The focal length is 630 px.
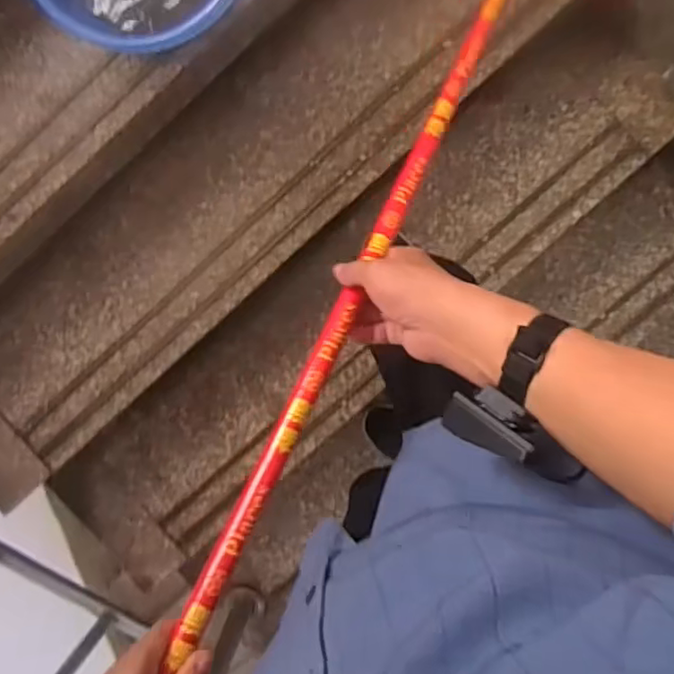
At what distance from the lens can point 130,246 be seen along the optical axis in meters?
1.063

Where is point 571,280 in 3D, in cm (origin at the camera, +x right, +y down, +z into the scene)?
(48.1, -12.3, 128.1)

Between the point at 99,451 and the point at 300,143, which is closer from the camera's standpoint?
the point at 300,143

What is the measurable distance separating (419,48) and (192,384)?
74.4cm

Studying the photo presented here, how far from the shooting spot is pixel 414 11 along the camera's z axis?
980mm

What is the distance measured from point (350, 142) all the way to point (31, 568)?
0.850 metres

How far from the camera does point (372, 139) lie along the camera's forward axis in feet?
3.303

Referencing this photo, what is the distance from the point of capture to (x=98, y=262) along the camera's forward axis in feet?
3.514

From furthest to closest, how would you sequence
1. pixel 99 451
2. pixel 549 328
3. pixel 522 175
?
1. pixel 99 451
2. pixel 522 175
3. pixel 549 328

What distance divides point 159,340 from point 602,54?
928mm

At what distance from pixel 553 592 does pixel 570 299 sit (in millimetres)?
1052

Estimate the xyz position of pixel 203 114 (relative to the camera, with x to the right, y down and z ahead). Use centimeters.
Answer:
(-22.2, -37.3, 100.4)

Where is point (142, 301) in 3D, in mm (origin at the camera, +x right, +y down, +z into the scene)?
(-339, -67, 1084)

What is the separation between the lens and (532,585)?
32.7 centimetres

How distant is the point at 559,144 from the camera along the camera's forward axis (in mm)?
1107

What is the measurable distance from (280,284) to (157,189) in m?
0.297

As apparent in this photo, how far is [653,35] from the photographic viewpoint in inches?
40.60

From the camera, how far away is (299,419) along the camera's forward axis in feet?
1.747

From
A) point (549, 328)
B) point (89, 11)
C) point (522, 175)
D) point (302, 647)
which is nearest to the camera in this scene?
point (302, 647)

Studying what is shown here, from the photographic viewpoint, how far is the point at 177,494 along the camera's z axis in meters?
1.246

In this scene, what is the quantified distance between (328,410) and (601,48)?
821mm

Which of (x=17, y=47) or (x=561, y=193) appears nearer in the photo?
(x=17, y=47)

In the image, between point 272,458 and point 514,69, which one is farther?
point 514,69
